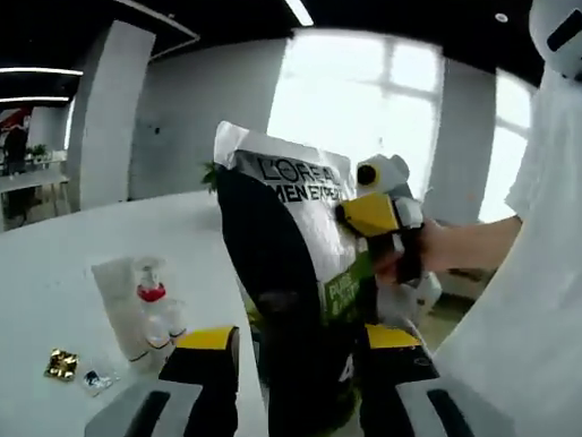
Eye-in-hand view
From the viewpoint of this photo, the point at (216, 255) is 70.7 cm away.
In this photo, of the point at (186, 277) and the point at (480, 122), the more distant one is the point at (480, 122).
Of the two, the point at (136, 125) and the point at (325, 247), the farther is the point at (136, 125).
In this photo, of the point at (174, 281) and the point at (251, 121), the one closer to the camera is the point at (174, 281).
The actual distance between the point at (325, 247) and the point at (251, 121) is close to 255.8 cm.
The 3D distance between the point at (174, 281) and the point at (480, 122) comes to 263.9 cm.
